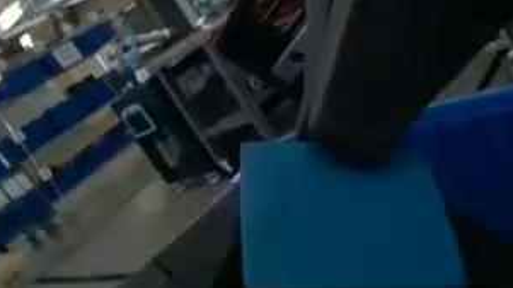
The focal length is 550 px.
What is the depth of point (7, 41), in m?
5.05
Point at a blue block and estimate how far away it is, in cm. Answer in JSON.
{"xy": [345, 225], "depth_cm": 8.2}
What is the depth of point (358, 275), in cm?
7.6
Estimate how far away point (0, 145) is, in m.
4.78
